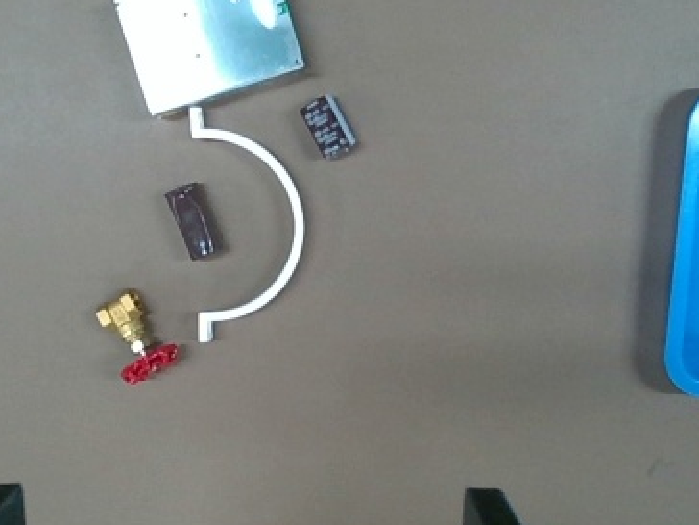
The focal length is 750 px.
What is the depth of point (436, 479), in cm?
67.0
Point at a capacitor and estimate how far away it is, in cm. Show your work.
Location: (327, 127)
Endpoints: (314, 98), (343, 157)
Apparent span = √((343 − 314)² + (157 − 98)²) = 66 px
Physical span ≈ 5.4 cm
Distance = focal length × physical span ÷ apparent span = 750 × 5.4 ÷ 66 = 61.4 cm
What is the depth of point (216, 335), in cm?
65.6
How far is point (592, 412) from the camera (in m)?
0.662
